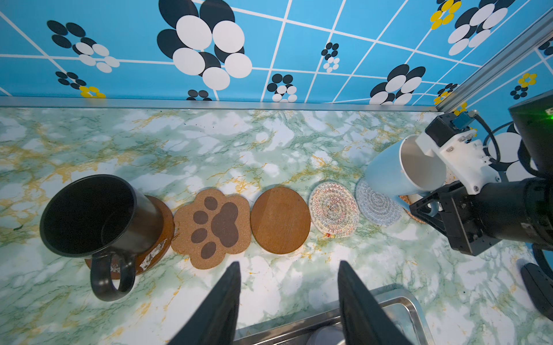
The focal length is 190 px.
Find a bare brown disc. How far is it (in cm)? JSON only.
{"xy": [280, 219], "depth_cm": 34.8}
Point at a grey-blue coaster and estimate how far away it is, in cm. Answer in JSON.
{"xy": [377, 206], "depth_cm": 40.7}
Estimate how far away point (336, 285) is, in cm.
33.0
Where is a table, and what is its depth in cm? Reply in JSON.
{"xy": [149, 143], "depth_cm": 36.0}
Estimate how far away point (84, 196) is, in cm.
22.8
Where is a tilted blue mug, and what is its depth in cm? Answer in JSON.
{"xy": [386, 173], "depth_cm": 31.0}
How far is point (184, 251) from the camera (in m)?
0.30
